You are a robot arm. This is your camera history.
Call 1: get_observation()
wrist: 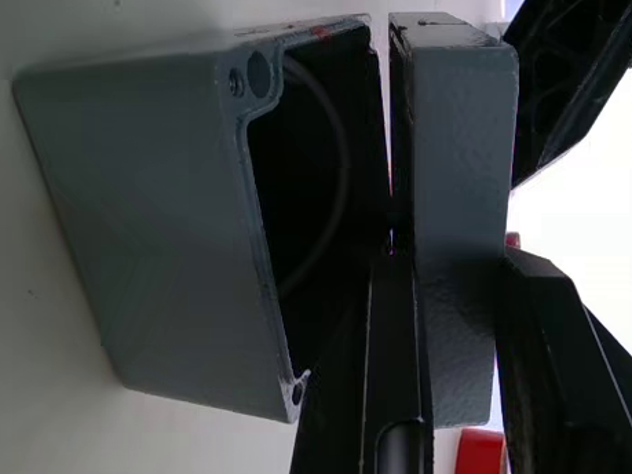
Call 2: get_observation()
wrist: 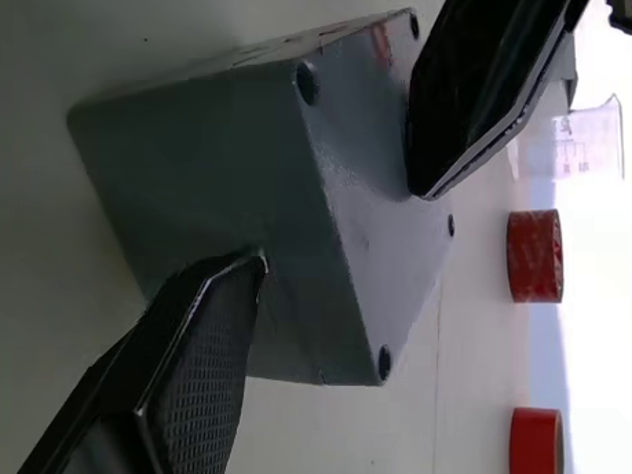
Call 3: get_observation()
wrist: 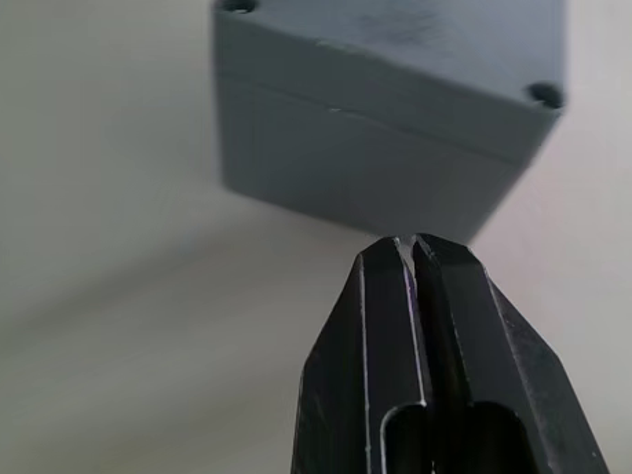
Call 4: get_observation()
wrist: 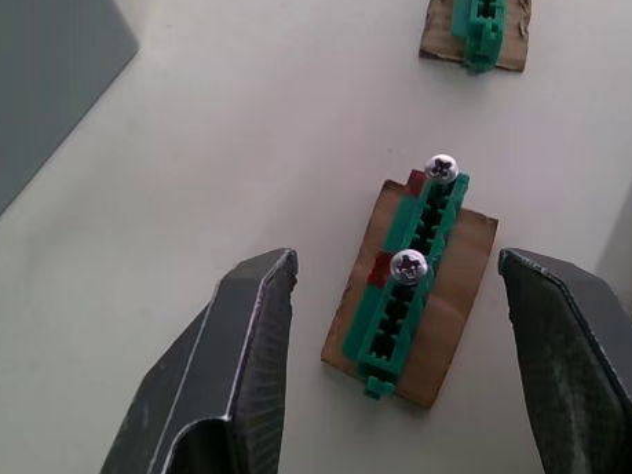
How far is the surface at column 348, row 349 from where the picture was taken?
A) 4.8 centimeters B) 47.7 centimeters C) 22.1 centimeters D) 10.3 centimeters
D)
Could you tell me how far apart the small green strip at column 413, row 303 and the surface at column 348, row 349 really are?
1.5 centimeters
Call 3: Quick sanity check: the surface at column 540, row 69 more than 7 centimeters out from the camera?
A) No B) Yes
B)
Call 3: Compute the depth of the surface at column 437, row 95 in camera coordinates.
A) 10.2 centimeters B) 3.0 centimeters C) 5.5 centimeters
A)
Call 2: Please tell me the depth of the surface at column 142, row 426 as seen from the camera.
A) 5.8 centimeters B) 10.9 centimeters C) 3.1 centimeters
A)
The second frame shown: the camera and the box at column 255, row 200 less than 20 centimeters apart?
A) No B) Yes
B)
